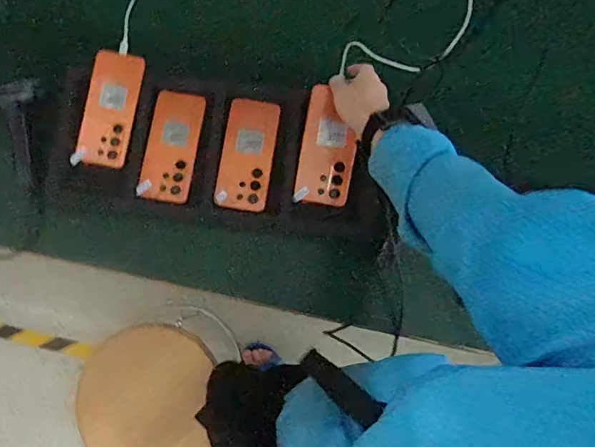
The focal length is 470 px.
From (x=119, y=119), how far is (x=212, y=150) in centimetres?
14.9

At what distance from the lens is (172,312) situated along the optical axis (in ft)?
4.361

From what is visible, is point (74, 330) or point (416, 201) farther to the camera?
point (74, 330)

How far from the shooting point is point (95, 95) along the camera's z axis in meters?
0.667

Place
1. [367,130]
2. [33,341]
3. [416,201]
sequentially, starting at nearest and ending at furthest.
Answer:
1. [416,201]
2. [367,130]
3. [33,341]

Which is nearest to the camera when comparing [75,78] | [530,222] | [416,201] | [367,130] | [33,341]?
[530,222]

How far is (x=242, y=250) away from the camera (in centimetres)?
69.7

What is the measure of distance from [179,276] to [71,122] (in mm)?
285

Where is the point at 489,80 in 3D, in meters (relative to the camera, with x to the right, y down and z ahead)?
(0.299, -0.231, 0.810)

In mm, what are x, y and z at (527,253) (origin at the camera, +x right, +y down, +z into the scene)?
(167, 22, 387)

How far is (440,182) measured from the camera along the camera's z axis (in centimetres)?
49.0

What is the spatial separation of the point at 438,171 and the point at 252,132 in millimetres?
301

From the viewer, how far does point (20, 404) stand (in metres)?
1.242

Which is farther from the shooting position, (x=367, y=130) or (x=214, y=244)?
(x=214, y=244)

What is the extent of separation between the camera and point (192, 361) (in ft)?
3.067

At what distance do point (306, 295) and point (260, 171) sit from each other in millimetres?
196

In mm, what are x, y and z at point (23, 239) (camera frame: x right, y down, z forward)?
(-410, 24, 646)

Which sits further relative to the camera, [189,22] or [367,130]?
[189,22]

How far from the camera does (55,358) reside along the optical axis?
1246 mm

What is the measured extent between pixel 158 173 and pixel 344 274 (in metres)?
0.312

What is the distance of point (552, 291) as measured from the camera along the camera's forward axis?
0.360m

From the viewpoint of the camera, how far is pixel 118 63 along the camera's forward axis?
2.210ft

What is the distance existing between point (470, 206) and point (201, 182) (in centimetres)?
37.5
